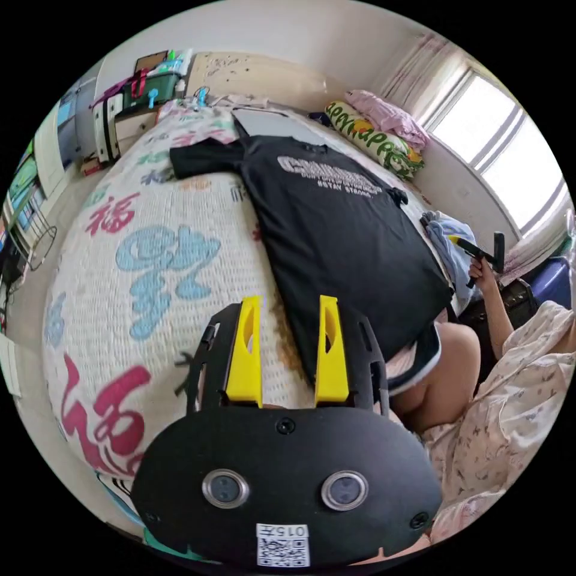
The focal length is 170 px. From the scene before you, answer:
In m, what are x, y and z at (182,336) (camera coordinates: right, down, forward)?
(-0.150, 0.060, 0.201)

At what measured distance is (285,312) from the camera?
274mm

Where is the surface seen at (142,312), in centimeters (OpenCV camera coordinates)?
(-21.7, 2.8, 18.9)

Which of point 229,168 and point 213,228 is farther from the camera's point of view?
point 229,168

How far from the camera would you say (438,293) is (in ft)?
1.493

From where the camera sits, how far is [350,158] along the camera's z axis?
0.726m

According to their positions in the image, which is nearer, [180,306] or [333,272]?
[180,306]

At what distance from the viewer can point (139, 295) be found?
7.76 inches

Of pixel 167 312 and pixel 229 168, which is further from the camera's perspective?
pixel 229 168

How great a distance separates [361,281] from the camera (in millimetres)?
340

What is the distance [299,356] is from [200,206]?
0.358 metres

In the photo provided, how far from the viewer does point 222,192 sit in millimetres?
342

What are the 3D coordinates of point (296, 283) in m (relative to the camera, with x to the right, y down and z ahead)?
(0.009, -0.017, 0.288)

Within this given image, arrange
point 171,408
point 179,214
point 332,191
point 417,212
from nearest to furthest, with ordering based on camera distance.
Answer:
point 171,408 < point 179,214 < point 332,191 < point 417,212

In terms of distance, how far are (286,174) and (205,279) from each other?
15.54 inches

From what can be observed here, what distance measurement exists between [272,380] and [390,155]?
1.960 metres

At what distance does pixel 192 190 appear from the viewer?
31.8cm

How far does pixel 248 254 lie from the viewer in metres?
0.299

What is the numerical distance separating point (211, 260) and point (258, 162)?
37.3cm

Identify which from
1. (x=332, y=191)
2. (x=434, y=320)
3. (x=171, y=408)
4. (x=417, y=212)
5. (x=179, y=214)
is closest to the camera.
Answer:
(x=171, y=408)

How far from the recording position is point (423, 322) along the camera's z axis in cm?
36.2

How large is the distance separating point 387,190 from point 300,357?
892mm

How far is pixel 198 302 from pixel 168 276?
0.071 m
